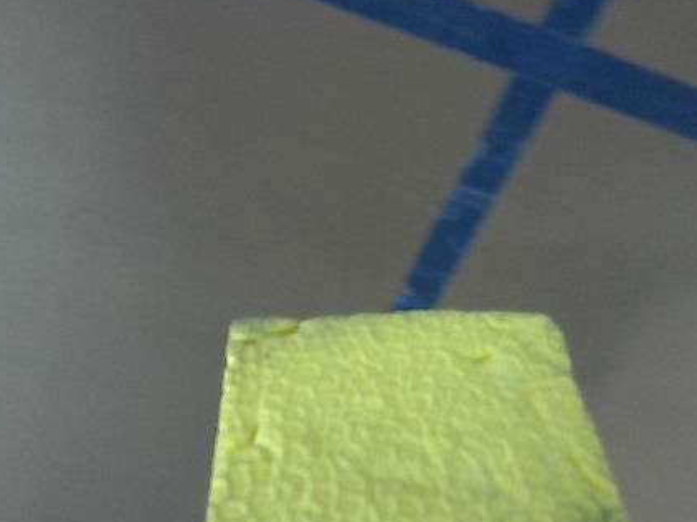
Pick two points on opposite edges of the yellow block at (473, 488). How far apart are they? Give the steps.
True size: about 5.9 cm
Endpoints: (210, 488), (616, 488)
Size in pixels = 616 - 210 = 406 px
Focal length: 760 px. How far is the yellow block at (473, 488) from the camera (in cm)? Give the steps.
Distance = focal length * true size / size in pixels = 760 * 5.9 / 406 = 11.0 cm
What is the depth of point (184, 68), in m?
0.15
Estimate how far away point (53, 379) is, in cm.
18.7
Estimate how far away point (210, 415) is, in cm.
19.5
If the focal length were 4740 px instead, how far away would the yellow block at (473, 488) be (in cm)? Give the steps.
Distance = focal length * true size / size in pixels = 4740 * 5.9 / 406 = 68.9 cm
